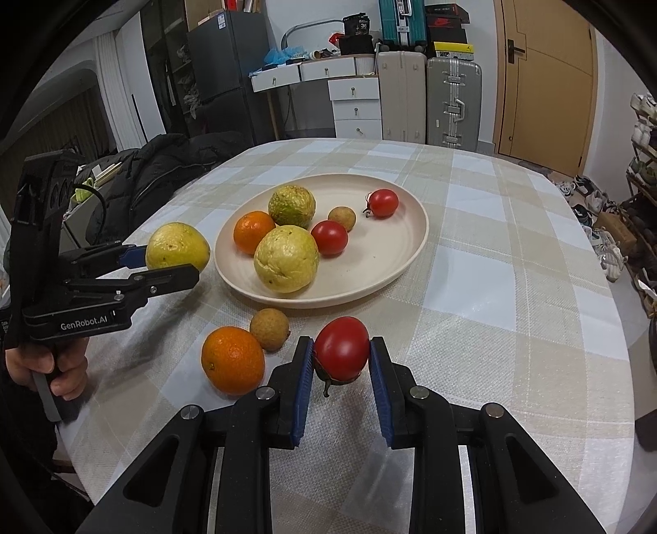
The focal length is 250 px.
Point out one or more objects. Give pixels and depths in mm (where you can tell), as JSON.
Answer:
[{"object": "yellow guava-like fruit", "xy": [286, 258], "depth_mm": 165}, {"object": "red tomato", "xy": [342, 347], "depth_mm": 110}, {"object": "small brown longan", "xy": [270, 330], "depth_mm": 152}, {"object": "wooden door", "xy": [546, 82]}, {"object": "greenish rough fruit", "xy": [292, 206], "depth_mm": 221}, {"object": "stemmed tomato", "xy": [383, 202], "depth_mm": 242}]

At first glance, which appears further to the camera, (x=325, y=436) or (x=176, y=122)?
(x=176, y=122)

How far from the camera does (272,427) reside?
0.07 meters

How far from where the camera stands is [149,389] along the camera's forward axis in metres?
0.15

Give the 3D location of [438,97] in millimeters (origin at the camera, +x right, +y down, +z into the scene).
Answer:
(710, -1341, 1345)

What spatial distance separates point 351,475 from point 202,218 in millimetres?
357

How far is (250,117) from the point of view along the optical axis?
1751 millimetres

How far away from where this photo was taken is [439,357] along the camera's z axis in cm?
15.0

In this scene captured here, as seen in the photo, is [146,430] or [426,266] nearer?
[146,430]

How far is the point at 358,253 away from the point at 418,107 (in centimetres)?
183.5

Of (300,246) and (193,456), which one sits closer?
(193,456)

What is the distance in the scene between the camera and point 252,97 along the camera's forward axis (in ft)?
5.43

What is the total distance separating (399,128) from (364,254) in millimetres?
1850

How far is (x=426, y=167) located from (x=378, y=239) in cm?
21.5

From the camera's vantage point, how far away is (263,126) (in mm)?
1930

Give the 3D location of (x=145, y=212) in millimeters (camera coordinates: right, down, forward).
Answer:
(-587, -215, 570)

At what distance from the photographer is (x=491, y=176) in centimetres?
32.7

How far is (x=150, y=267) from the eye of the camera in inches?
6.20
